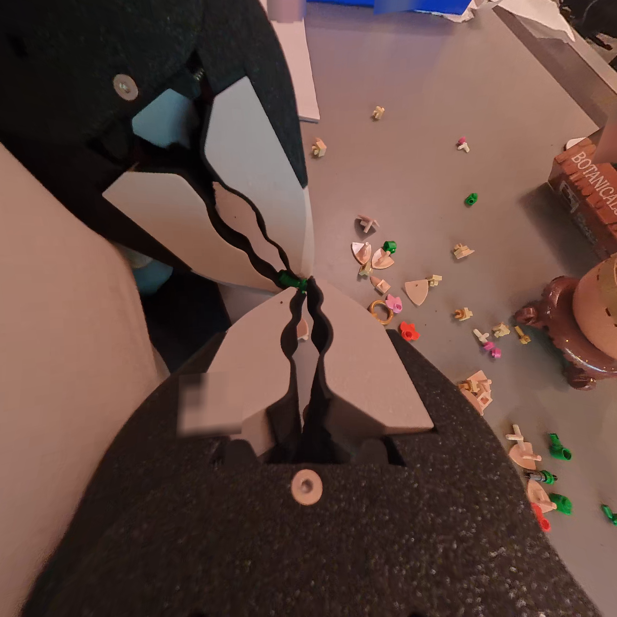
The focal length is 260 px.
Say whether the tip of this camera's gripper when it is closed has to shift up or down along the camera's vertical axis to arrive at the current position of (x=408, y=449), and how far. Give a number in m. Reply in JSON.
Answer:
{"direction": "down", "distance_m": 0.043}

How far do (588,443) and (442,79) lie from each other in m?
0.403

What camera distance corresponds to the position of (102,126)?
0.256 feet

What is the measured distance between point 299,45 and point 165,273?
0.959 feet

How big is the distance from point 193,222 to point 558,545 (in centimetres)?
27.2

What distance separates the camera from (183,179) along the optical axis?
94 mm

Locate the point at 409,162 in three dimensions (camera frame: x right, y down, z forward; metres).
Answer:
(0.098, -0.142, 0.252)

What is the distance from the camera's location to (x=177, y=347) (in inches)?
5.96

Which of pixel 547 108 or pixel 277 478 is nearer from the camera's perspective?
pixel 277 478

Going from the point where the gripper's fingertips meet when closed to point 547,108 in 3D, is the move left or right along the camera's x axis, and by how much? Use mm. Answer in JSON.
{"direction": "right", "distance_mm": 326}

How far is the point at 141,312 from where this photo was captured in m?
0.113

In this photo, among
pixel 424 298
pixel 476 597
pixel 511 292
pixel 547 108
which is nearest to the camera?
pixel 476 597

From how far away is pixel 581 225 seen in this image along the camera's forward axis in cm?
26.2

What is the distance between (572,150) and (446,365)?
240 millimetres

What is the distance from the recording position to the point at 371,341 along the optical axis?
90mm

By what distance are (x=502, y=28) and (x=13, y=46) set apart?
2.103 feet

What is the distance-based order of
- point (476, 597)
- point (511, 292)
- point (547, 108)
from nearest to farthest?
1. point (476, 597)
2. point (511, 292)
3. point (547, 108)

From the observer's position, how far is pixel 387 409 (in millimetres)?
68

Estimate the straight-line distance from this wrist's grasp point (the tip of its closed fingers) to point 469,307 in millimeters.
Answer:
144

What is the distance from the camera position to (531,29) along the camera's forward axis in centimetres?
43.5

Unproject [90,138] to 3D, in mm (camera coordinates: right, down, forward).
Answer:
(-71, -55, 84)

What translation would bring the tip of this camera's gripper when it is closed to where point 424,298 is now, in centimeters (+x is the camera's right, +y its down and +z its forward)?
(8.7, 0.3, 4.9)

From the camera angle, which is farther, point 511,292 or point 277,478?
point 511,292

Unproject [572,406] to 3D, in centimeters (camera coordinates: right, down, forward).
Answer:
(19.9, 7.4, 19.5)

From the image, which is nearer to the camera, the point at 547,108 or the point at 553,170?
the point at 553,170

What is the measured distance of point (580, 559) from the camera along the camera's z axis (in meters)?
0.157
